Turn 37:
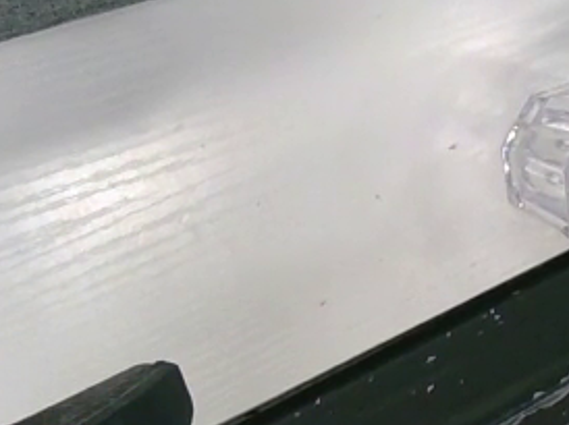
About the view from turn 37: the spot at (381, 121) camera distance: 317 mm
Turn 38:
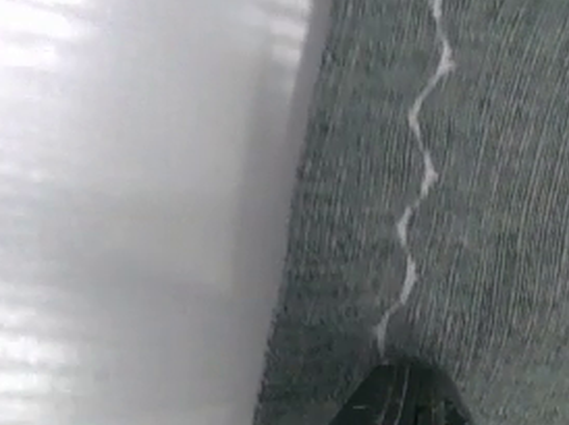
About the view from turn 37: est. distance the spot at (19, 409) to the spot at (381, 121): 166 mm
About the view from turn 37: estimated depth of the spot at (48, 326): 294 mm
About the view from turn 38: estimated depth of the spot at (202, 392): 150 mm
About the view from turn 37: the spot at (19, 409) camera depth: 297 mm
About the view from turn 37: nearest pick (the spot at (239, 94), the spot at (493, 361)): the spot at (239, 94)
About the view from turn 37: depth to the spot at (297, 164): 310 mm
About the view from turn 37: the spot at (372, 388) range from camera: 344 mm
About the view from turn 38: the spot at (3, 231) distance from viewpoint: 139 mm
